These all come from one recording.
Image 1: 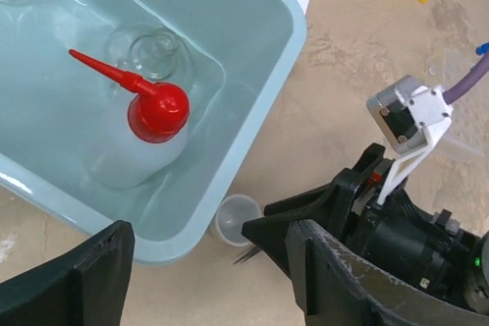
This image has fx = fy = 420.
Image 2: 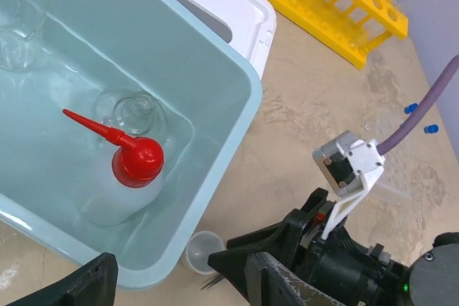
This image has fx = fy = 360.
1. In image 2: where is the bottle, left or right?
left
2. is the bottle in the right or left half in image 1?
left
